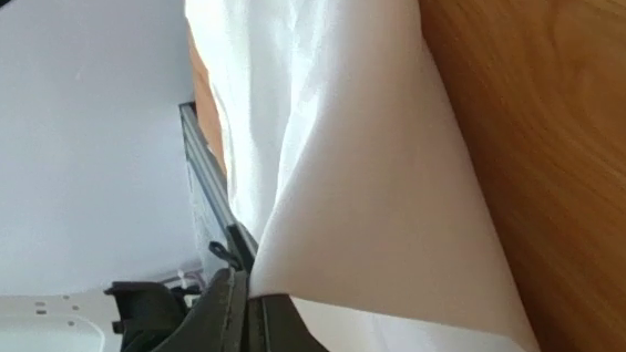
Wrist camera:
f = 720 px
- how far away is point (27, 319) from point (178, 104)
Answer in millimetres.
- Approximately 372 millimetres.
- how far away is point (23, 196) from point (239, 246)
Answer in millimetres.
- Approximately 323 millimetres.
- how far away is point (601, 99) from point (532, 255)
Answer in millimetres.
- Approximately 69 millimetres.
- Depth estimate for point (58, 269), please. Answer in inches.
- Approximately 36.8 inches.
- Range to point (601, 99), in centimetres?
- Approximately 20.4 centimetres.
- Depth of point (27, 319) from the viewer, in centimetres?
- Approximately 56.7 centimetres.
